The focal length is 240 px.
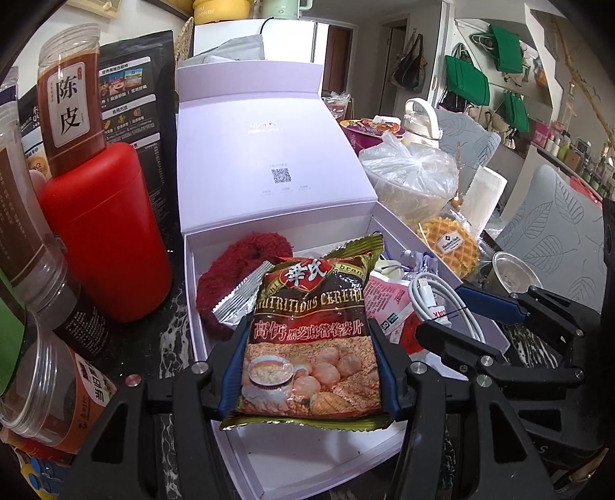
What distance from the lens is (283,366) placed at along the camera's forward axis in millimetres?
86

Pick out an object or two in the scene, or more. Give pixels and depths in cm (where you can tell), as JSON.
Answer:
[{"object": "cereal packet", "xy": [311, 339], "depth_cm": 8.9}, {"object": "silver sachet", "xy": [238, 296], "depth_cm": 14.5}, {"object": "paper roll", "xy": [484, 192], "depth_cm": 27.0}, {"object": "open white box", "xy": [192, 292]}, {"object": "red canister", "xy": [104, 231], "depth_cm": 12.3}, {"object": "red fuzzy cloth", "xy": [231, 269], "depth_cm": 18.4}]

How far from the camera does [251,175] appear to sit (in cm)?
23.3

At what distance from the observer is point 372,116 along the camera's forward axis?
103.59 inches

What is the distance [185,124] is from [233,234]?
17.1 cm

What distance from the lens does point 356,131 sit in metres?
0.377

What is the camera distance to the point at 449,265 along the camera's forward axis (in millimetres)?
235

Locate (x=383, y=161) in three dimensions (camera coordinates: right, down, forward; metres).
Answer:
(0.101, -0.128, 0.276)

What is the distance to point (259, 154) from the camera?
245mm

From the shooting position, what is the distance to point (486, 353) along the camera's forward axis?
0.084 metres

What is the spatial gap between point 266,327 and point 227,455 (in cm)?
7.8

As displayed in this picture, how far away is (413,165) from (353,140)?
0.553 feet

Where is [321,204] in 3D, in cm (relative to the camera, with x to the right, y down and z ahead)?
(1.6, -5.9, 24.4)

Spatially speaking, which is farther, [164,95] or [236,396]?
[164,95]

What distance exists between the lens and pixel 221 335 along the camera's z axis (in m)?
0.170

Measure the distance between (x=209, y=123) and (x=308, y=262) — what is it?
0.831ft
